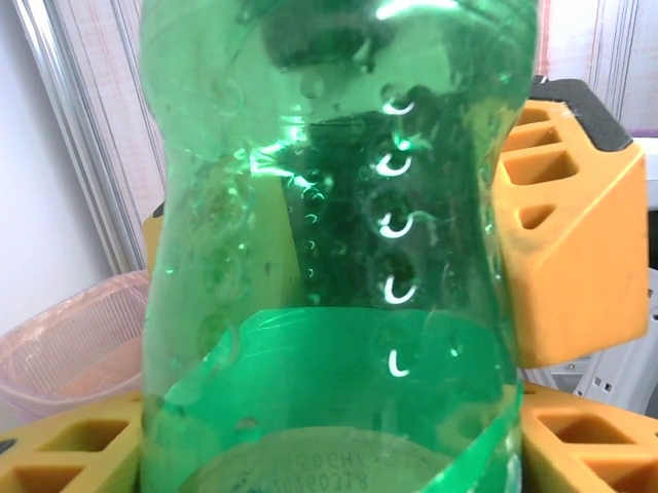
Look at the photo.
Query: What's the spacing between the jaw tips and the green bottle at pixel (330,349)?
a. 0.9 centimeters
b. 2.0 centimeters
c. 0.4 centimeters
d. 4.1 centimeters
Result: d
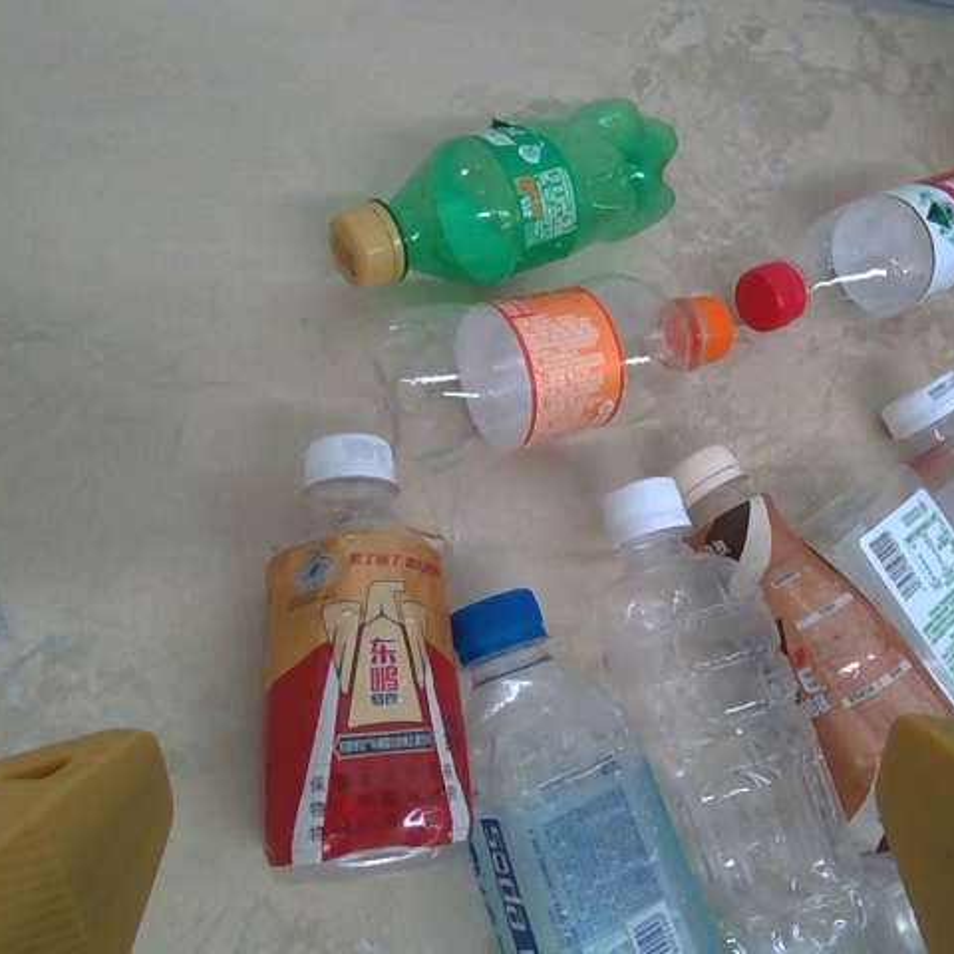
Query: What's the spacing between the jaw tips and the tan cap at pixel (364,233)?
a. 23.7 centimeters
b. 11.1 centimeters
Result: a
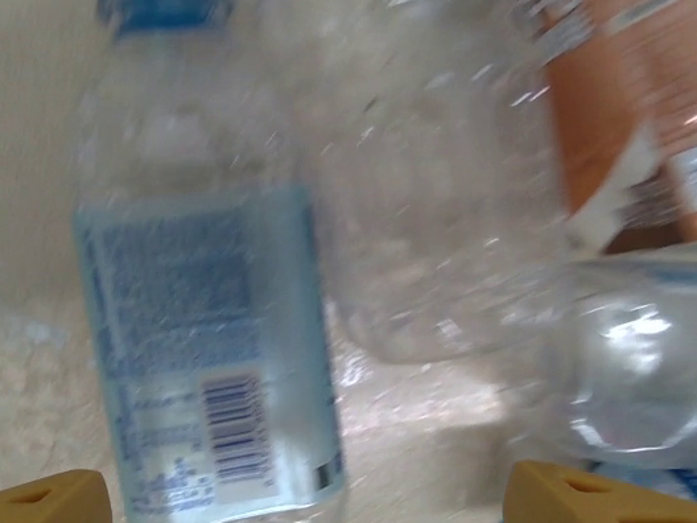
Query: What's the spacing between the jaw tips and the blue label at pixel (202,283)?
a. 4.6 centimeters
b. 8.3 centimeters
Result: a
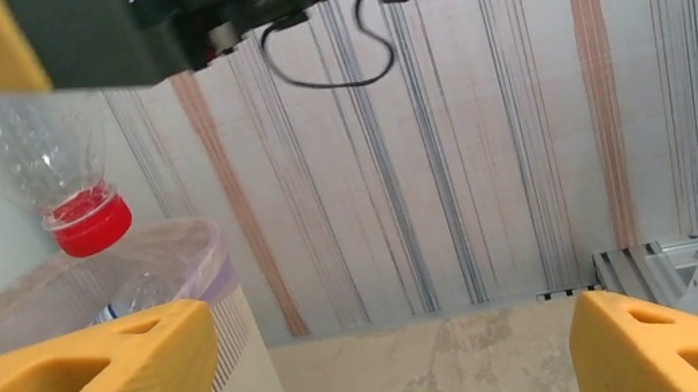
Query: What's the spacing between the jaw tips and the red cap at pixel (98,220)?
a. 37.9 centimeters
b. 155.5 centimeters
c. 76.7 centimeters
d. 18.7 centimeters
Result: d
